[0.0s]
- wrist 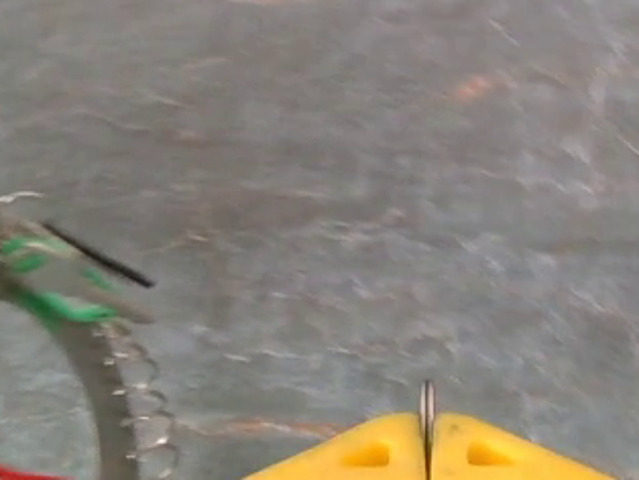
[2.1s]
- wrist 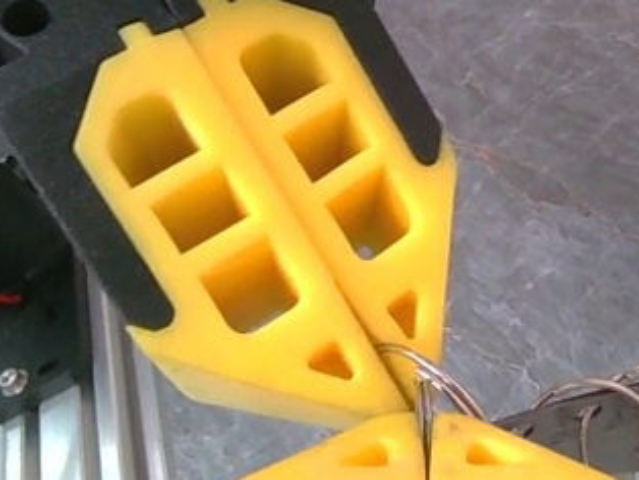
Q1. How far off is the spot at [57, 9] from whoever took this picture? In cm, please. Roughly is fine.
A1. 11

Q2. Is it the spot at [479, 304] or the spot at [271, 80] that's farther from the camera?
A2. spot at [479, 304]

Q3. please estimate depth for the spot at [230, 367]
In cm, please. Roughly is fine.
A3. 11

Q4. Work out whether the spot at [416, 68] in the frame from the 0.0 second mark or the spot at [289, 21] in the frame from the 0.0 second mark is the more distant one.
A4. spot at [289, 21] in the frame from the 0.0 second mark

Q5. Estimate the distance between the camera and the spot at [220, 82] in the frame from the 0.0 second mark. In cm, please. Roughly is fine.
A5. 45

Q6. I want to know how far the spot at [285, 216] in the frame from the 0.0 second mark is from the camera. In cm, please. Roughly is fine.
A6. 38

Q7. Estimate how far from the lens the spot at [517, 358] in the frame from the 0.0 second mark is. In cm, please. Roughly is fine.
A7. 29

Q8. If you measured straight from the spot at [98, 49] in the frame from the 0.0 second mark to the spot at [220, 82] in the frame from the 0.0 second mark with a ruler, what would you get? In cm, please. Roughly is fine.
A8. 11

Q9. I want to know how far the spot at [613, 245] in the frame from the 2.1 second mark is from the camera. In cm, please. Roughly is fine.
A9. 33

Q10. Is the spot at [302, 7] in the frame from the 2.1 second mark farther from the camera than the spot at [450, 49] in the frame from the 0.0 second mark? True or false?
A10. False

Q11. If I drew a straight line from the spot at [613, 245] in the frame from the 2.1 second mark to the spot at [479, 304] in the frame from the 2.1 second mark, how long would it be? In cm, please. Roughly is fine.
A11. 6

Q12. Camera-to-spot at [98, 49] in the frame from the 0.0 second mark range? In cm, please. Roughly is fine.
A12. 52

